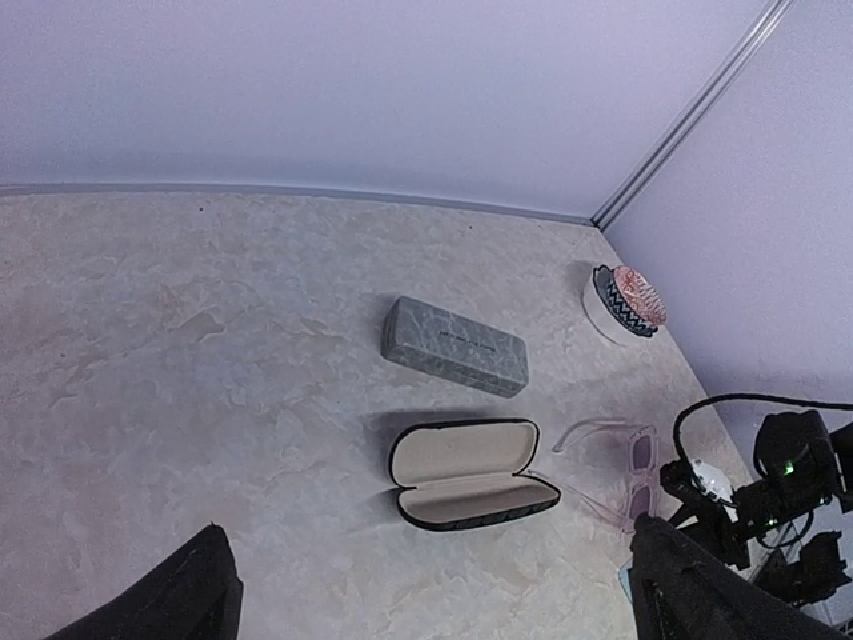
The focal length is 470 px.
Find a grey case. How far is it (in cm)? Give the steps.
Location: (428, 339)
Opposite edges: (385, 324), (528, 372)
Size in pixels = sqrt((528 - 385)^2 + (372 - 324)^2) = 151 px
Real size ≈ 16.6 cm
Depth = focal length * real size / size in pixels = 470 * 16.6 / 151 = 51.7 cm
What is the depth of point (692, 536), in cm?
39.6
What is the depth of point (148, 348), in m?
0.36
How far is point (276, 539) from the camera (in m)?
0.32
